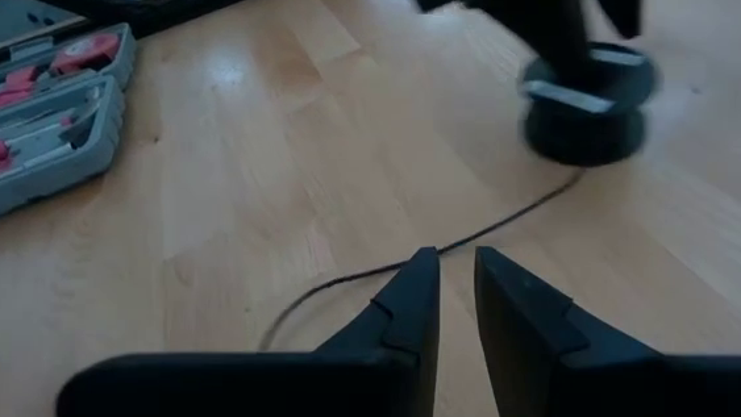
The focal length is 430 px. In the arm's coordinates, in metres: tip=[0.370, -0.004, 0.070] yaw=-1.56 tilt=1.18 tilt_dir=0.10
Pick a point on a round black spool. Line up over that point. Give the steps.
Round black spool: pixel (586, 136)
Going straight down, the gripper lands at: (486, 382)
Gap right in the picture ≈ 0.064 m
Gap up in the picture ≈ 0.108 m
Picture right, in the arm's axes = (cos(yaw), sin(yaw)) = (cos(-1.56), sin(-1.56)) = (0.011, -1.000)
Picture up, in the arm's axes = (-sin(yaw), cos(yaw)) = (1.000, 0.011)
Move = gap right * picture right + gap up * picture up = 0.064 * (0.011, -1.000) + 0.108 * (1.000, 0.011) = (0.109, -0.063) m
New position = tip + move = (0.370, -0.004) + (0.109, -0.063) = (0.479, -0.067) m
Distance to move = sqrt(0.109^2 + (-0.063)^2) = 0.126 m
Lined up already (within 0.02 m)? 0.126 >= 0.02, so no
